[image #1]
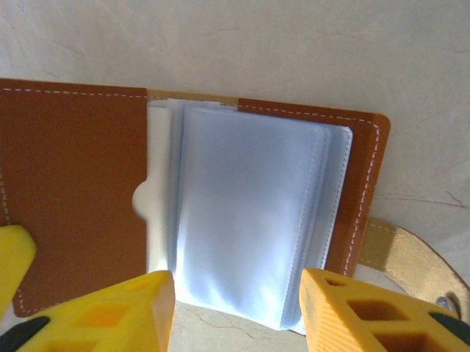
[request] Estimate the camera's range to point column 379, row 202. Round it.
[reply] 5 in
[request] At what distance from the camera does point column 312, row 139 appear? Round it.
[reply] 4 in
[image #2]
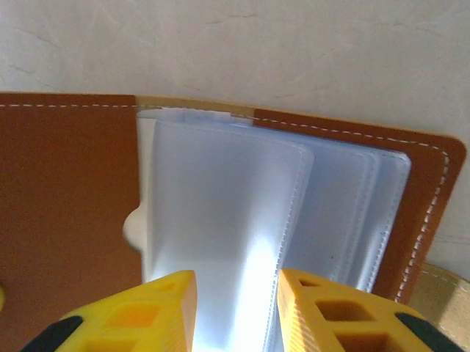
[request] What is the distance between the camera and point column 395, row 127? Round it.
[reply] 3 in
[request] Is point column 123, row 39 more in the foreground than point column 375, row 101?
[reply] no
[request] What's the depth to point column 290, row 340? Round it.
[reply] 3 in
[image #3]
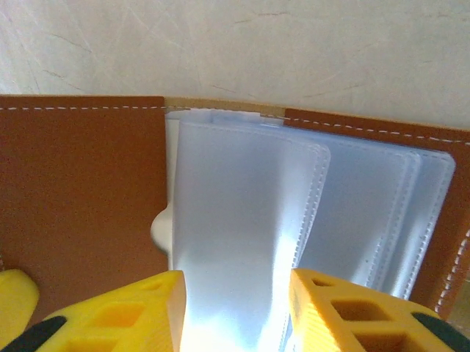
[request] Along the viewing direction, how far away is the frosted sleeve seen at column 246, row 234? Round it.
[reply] 4 in
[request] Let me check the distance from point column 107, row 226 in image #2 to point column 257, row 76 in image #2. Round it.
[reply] 3 in
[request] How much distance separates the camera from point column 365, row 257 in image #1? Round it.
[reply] 5 in
